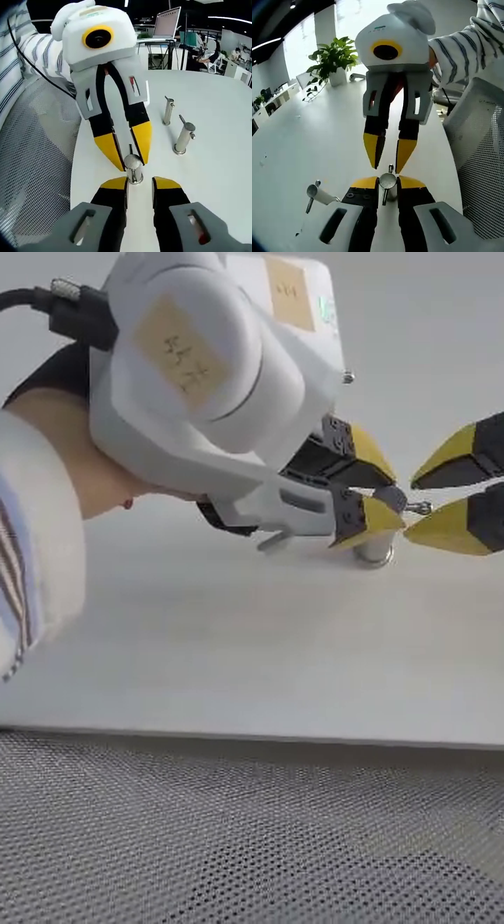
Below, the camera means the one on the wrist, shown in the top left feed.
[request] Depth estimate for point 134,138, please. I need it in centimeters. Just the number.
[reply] 11.6
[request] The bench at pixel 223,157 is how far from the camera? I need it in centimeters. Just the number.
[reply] 15.9
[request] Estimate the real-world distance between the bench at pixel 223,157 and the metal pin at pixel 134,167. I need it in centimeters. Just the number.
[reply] 19.7
